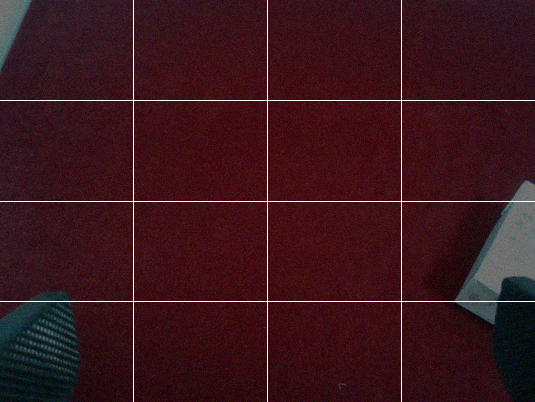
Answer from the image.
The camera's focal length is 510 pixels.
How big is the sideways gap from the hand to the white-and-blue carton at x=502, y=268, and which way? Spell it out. sixteen centimetres right
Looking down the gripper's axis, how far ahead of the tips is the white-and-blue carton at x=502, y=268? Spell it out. twenty-one centimetres
